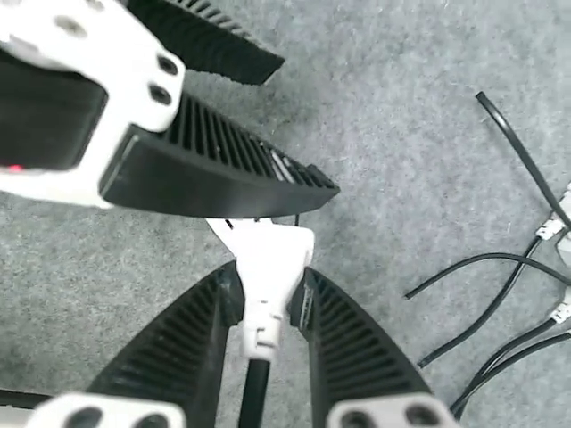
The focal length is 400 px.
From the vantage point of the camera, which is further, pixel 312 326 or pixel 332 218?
pixel 332 218

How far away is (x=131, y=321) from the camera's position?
23.2 centimetres

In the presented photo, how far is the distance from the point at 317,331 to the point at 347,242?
16.0 cm

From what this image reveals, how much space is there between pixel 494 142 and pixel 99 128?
0.263m

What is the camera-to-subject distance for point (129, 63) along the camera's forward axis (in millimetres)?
79

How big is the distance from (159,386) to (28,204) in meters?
0.172

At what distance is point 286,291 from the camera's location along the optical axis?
115mm

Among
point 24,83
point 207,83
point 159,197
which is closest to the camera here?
point 24,83

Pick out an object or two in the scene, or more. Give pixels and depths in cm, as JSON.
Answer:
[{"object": "white outlet socket", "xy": [268, 259], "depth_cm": 11.8}]

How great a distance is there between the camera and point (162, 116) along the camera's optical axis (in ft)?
0.275

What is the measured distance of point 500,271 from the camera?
0.295 m

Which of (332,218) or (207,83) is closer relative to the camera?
(207,83)

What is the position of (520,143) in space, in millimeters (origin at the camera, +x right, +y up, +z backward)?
(142, 45, -253)

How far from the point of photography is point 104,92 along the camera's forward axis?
7.6 centimetres

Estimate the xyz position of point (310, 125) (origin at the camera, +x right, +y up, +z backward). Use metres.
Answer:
(0.009, 0.053, -0.238)

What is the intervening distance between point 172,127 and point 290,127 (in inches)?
5.89

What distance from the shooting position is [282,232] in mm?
122

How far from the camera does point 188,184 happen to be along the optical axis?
91 mm
